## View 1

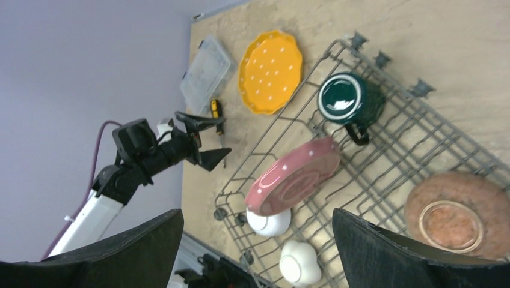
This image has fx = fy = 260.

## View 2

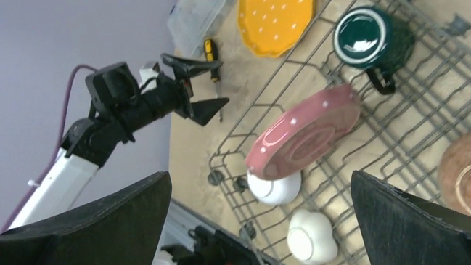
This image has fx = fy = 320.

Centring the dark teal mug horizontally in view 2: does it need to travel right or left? left
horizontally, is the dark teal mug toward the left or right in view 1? right
